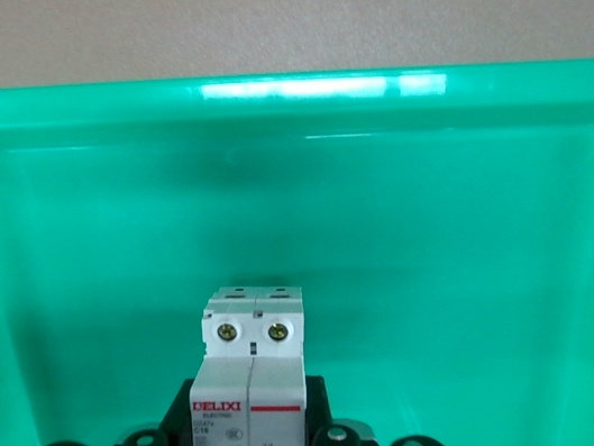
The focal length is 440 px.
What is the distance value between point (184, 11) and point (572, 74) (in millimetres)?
151

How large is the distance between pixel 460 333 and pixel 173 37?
19.2 centimetres

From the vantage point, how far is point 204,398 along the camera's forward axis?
0.439 feet

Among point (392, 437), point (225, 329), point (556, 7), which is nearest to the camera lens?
point (225, 329)

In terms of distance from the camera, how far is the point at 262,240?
0.671 feet

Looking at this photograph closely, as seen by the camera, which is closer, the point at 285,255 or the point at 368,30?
the point at 368,30

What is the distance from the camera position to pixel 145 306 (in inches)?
8.34

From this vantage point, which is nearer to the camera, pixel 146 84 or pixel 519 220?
pixel 146 84

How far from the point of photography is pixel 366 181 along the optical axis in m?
0.199

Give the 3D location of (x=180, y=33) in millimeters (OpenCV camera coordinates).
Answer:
(-49, -79, 182)

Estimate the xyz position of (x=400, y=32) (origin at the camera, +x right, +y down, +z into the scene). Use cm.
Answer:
(4.2, -7.9, 18.4)

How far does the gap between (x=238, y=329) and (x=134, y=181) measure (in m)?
0.089

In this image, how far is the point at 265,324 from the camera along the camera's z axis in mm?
153

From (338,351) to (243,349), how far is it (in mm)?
81

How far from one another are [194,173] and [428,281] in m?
0.122

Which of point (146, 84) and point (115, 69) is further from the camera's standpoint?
point (115, 69)

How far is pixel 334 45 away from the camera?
0.185 meters

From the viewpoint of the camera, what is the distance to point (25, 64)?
18.3 cm

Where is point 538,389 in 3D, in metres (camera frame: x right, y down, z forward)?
(0.127, 0.088, 0.229)

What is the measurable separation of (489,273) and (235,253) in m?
0.122

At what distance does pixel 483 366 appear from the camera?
0.737 feet

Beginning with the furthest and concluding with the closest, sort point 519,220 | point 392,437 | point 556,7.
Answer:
1. point 392,437
2. point 519,220
3. point 556,7

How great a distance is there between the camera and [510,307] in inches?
8.51
